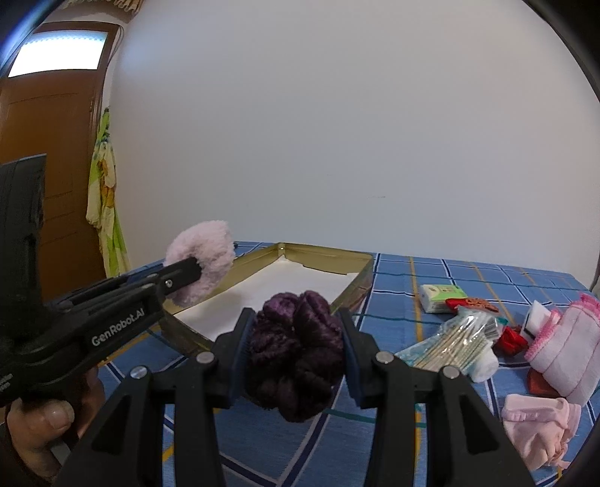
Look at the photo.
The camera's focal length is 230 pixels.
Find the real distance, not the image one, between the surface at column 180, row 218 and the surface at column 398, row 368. About 78.2 cm.
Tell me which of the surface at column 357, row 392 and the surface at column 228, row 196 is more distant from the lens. The surface at column 228, row 196.
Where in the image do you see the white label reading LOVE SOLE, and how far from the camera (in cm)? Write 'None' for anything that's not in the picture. None
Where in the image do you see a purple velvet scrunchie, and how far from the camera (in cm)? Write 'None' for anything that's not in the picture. column 296, row 348, 9.1 cm
